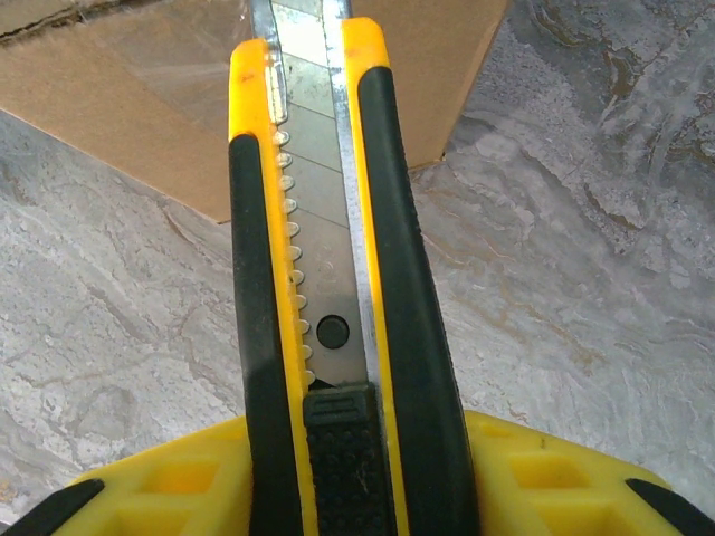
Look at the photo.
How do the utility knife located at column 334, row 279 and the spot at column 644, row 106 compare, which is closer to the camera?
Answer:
utility knife located at column 334, row 279
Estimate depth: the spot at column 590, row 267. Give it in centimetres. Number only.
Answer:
24.3
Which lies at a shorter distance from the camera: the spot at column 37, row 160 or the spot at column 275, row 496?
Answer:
spot at column 275, row 496
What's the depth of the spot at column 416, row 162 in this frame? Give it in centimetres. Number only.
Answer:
24.2
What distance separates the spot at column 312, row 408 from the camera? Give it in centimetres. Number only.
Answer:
7.0
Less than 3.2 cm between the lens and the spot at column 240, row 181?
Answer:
no
